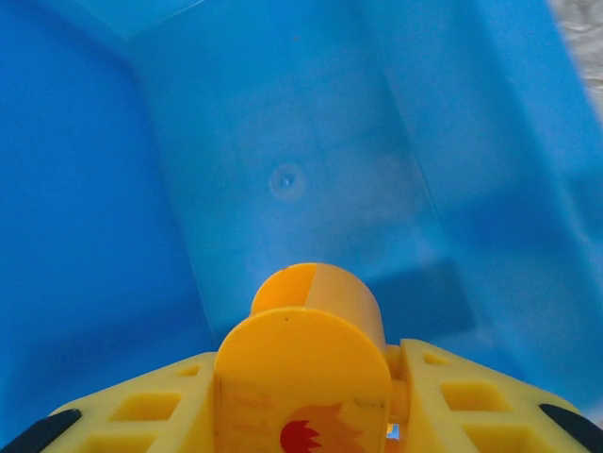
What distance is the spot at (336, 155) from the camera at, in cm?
18.0 cm
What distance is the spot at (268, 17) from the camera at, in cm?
18.8 cm
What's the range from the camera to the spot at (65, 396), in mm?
106 mm
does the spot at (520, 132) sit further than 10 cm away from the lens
Yes
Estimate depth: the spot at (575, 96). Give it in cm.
16.1 cm
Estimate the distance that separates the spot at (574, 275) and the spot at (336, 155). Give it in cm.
11.8 cm
